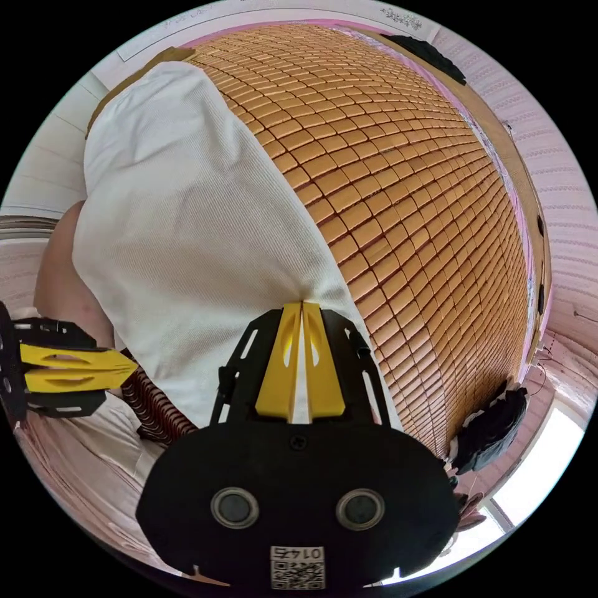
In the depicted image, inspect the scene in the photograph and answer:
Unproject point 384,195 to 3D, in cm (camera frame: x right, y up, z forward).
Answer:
(11.0, 14.3, 18.6)

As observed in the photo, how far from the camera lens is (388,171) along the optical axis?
0.598ft

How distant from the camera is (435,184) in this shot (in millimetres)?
193

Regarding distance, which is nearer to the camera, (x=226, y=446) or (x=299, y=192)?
(x=226, y=446)

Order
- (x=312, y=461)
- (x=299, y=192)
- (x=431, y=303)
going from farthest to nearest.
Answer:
(x=431, y=303)
(x=299, y=192)
(x=312, y=461)

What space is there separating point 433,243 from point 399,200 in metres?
0.084

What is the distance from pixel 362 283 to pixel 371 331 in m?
0.064

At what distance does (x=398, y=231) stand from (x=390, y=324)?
0.408 feet

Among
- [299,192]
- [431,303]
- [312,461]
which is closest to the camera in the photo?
[312,461]

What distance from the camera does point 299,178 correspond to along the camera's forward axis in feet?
0.556

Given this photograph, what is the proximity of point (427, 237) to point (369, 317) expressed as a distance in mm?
153

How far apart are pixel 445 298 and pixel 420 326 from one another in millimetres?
72

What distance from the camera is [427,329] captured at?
8.86 inches

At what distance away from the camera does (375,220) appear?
18.8cm

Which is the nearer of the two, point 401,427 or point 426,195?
point 426,195

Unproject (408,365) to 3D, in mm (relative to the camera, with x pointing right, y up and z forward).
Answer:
(167, -92, 231)

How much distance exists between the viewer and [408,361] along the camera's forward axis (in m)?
0.230

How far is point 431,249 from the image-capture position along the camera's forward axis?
21.0 cm

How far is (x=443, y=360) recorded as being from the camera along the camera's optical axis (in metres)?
0.242

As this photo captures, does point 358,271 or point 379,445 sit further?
point 358,271

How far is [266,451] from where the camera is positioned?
4.2 cm

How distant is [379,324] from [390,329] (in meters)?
0.020

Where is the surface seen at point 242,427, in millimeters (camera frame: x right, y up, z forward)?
(-19, -40, 48)
